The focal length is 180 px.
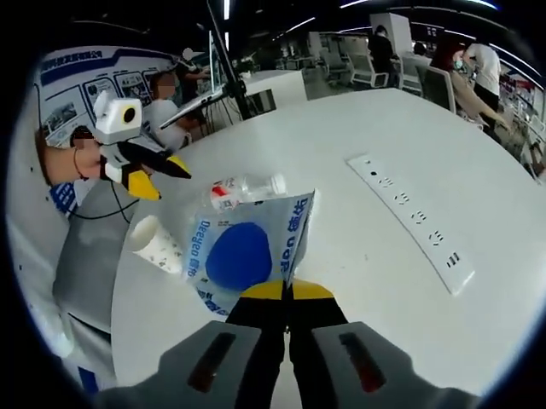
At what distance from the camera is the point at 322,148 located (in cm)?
37.9

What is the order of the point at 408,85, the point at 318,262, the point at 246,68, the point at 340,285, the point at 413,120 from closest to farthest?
the point at 340,285 < the point at 318,262 < the point at 413,120 < the point at 408,85 < the point at 246,68

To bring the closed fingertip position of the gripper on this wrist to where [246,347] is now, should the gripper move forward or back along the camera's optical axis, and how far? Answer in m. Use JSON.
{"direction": "back", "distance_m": 0.084}

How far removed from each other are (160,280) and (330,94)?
3.844 m

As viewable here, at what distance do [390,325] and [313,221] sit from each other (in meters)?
0.176

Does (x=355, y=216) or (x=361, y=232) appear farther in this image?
(x=355, y=216)

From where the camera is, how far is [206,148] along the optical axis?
1.808 ft

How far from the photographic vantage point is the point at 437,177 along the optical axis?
0.795 ft

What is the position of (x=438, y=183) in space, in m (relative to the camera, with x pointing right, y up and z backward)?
(0.277, 0.026, -0.233)

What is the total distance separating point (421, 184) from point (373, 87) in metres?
2.809

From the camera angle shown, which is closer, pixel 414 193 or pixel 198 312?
pixel 198 312

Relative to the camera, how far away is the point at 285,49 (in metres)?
3.685

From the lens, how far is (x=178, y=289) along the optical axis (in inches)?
8.44

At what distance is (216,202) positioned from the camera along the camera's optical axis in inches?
10.28

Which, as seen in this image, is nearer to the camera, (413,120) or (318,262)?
(318,262)

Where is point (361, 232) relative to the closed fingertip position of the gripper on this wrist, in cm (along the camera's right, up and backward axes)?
(9.2, 1.0, -9.3)

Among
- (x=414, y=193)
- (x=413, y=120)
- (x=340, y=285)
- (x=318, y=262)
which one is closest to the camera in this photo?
(x=340, y=285)

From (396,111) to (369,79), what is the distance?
2471 millimetres

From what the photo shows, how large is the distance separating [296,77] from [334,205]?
1958mm

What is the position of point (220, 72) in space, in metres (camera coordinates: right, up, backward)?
(-0.244, 0.485, -0.539)

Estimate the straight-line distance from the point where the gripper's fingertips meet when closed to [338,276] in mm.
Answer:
88

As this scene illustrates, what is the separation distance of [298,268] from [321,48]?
18.620ft

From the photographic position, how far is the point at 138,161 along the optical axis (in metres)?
0.206

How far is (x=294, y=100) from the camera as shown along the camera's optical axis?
6.055 feet

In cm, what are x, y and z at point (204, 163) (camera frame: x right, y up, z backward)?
(-22.7, 10.0, -47.3)

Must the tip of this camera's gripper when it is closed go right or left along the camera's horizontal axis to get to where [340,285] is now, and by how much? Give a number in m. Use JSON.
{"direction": "right", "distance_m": 0.054}

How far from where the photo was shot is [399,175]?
0.886ft
